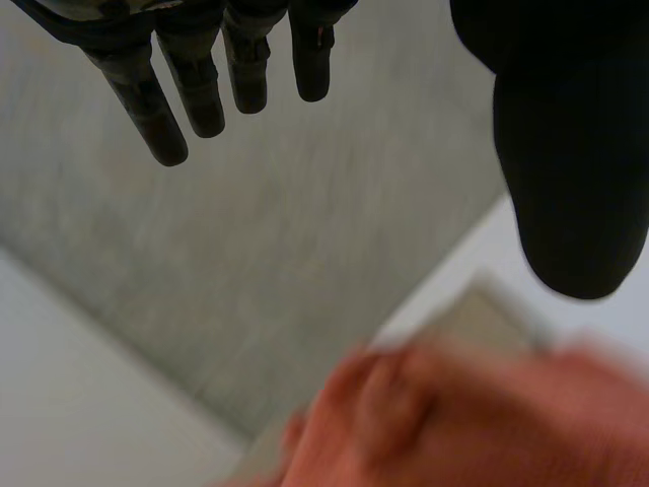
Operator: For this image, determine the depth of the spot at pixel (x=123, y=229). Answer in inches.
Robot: about 20.7 inches
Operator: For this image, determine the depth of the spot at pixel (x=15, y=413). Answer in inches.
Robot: about 19.3 inches
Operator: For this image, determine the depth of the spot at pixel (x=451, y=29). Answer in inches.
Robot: about 22.7 inches
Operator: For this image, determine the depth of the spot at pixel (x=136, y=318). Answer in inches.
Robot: about 21.3 inches
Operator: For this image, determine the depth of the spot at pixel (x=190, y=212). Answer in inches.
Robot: about 21.2 inches
